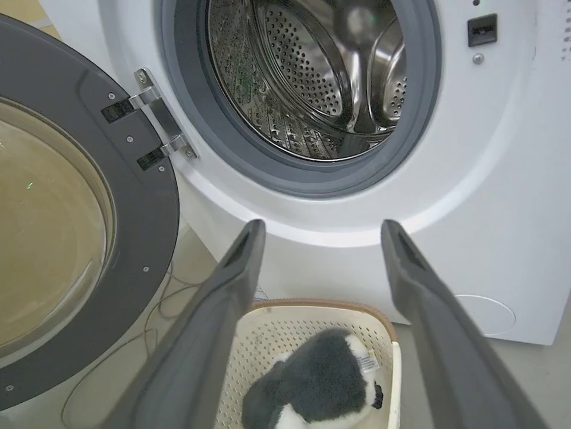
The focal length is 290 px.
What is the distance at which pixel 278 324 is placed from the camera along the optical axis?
1.772 feet

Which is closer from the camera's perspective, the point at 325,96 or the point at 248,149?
the point at 248,149

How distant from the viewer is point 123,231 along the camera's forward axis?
0.419 meters

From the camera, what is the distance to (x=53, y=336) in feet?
1.296

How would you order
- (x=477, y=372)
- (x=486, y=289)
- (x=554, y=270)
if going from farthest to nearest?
(x=486, y=289) → (x=554, y=270) → (x=477, y=372)

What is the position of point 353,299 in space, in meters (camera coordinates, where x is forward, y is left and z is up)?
(0.526, -0.125, -0.157)

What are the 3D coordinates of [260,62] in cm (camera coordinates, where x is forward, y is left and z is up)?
(68.8, 5.8, 35.5)

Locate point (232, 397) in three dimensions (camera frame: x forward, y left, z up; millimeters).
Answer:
(487, 86, -301)

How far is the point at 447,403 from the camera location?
0.187 feet

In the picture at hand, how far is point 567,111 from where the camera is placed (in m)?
0.209

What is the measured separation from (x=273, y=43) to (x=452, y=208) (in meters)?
0.566

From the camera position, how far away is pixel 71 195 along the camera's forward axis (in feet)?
1.221

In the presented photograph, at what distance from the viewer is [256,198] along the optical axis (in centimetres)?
49.0

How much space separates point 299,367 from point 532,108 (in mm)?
425

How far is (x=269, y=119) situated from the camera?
2.197 feet

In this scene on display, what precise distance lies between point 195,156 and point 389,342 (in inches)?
15.89

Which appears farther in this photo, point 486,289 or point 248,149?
point 248,149

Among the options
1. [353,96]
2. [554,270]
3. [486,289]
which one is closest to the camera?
[554,270]

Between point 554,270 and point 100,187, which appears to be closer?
point 554,270

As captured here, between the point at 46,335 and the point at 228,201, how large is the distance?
29.9 centimetres

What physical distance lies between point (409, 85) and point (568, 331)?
0.492 metres

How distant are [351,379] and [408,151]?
1.044 feet

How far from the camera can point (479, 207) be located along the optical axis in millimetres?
300
